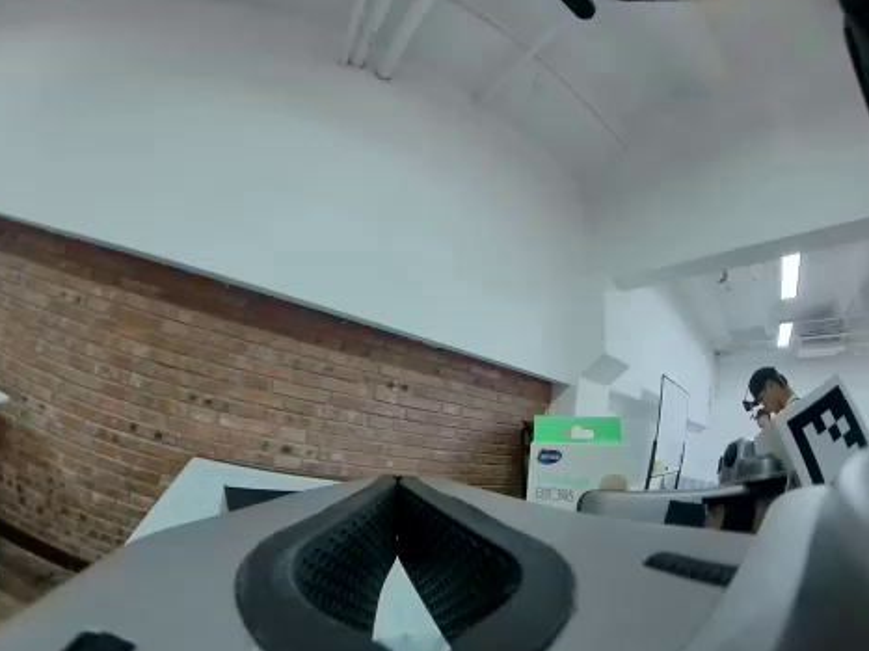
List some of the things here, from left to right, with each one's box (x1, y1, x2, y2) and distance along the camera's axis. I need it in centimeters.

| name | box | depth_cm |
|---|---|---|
| small white table | [127, 458, 335, 541] | 64.9 |
| green and white box | [527, 417, 627, 512] | 17.9 |

